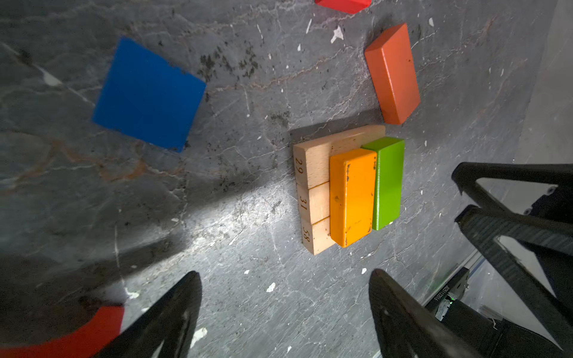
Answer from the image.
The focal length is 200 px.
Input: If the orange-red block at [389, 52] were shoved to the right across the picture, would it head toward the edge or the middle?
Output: the edge
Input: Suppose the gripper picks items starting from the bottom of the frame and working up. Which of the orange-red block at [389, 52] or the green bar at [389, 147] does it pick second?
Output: the orange-red block
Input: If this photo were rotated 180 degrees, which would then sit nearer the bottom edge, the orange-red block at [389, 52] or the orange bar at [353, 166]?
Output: the orange-red block
